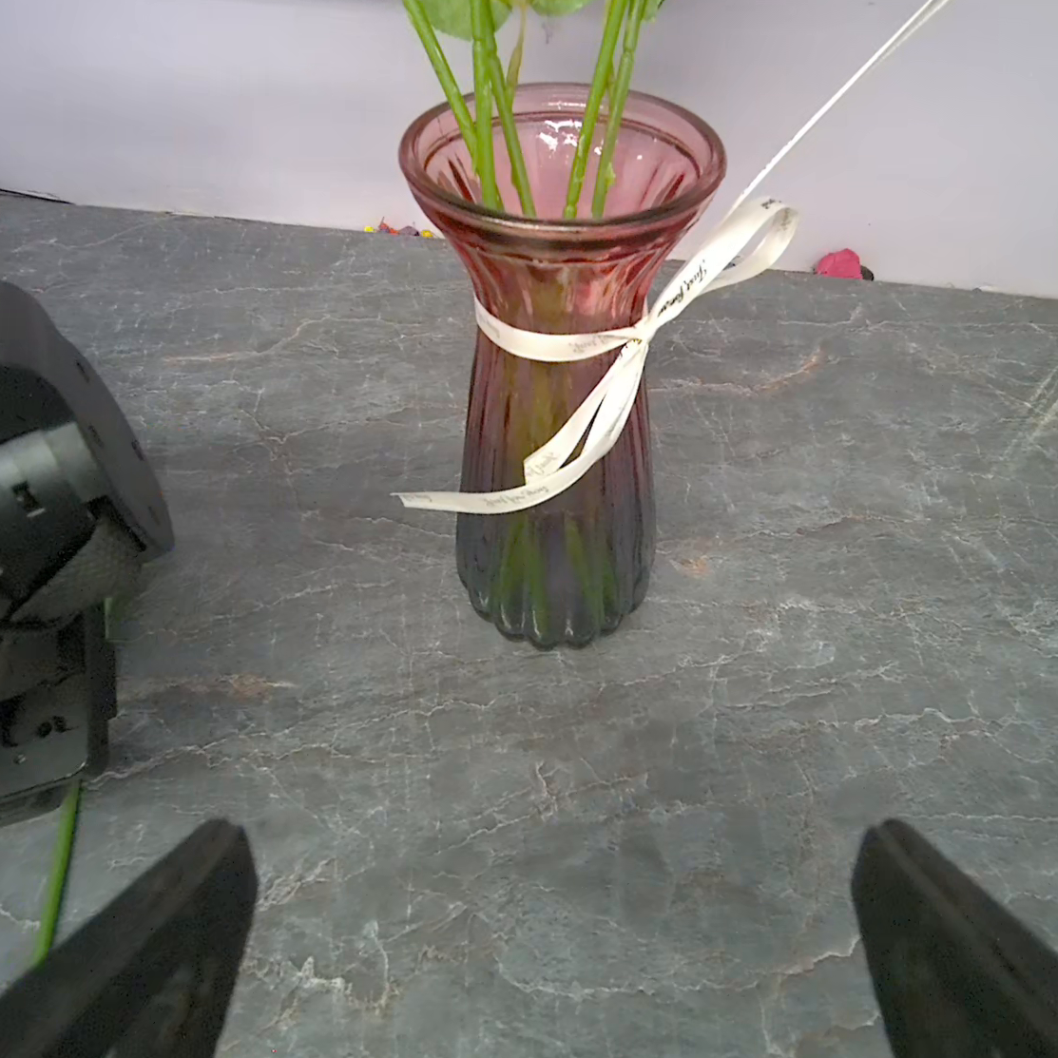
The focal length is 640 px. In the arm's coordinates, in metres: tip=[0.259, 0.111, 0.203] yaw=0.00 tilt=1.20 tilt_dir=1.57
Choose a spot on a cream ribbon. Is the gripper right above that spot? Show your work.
Cream ribbon: at (736, 246)
Going straight down, the gripper lands at: (548, 1017)
Offset right in the picture ≈ 0.059 m
Offset up in the picture ≈ 0.170 m
Picture right, in the arm's axes = (cos(yaw), sin(yaw)) = (cos(0.00), sin(0.00)) = (1.000, 0.000)
Picture up, in the arm's axes = (-sin(yaw), cos(yaw)) = (0.000, 1.000)
Move = offset right × picture right + offset up × picture up = 0.059 × (1.000, 0.000) + 0.170 × (0.000, 1.000) = (0.059, 0.170) m
New position = tip + move = (0.259, 0.111) + (0.059, 0.170) = (0.318, 0.281) m
Distance to move = √(0.059² + 0.170²) = 0.180 m
Lined up (within 0.02 m)? 0.180 ≥ 0.02, so no
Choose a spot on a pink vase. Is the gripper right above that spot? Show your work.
Pink vase: at (558, 559)
Going straight down, the gripper lands at: (548, 1017)
Offset right in the picture ≈ 0.003 m
Offset up in the picture ≈ 0.146 m
Picture right, in the arm's axes = (cos(yaw), sin(yaw)) = (cos(0.00), sin(0.00)) = (1.000, 0.000)
Picture up, in the arm's axes = (-sin(yaw), cos(yaw)) = (0.000, 1.000)
Move = offset right × picture right + offset up × picture up = 0.003 × (1.000, 0.000) + 0.146 × (0.000, 1.000) = (0.003, 0.146) m
New position = tip + move = (0.259, 0.111) + (0.003, 0.146) = (0.262, 0.257) m
Distance to move = √(0.003² + 0.146²) = 0.146 m
Lined up (within 0.02 m)? 0.146 ≥ 0.02, so no
